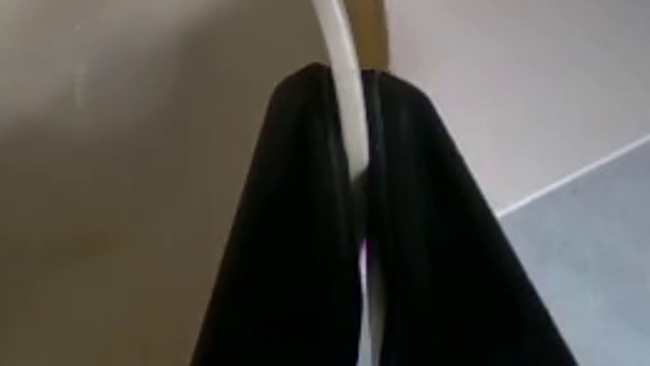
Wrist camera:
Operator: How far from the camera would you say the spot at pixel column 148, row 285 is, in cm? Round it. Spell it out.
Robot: Seventeen centimetres
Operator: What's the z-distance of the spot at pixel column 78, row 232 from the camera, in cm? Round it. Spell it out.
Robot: Eighteen centimetres
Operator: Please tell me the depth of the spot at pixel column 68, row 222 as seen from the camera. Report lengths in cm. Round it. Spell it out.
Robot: Eighteen centimetres
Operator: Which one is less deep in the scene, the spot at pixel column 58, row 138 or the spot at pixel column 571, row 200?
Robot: The spot at pixel column 58, row 138
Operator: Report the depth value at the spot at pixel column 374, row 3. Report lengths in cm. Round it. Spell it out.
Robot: Nineteen centimetres
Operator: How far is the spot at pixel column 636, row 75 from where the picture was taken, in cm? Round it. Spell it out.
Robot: Eighteen centimetres
